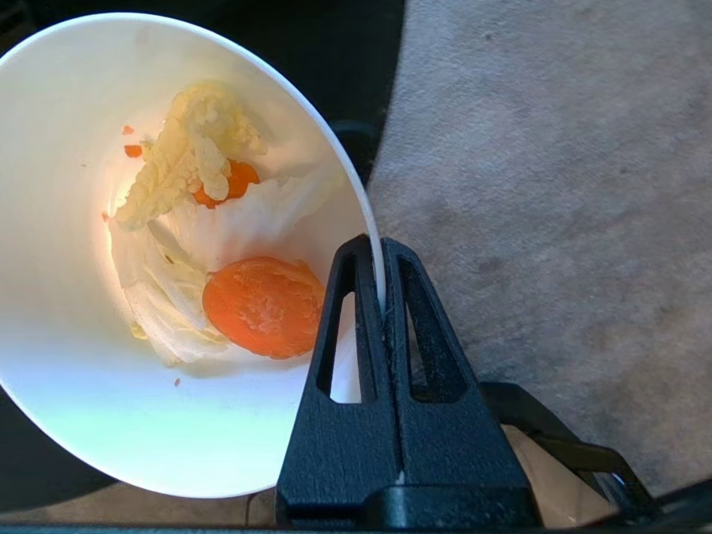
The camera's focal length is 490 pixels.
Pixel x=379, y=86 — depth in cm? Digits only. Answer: 30.6
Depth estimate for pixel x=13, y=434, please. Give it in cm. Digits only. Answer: 41.0
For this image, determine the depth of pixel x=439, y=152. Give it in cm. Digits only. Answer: 72.5
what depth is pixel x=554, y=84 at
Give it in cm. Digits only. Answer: 68.6
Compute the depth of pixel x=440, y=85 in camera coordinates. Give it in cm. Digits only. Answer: 70.3
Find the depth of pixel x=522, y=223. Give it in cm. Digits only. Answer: 73.9
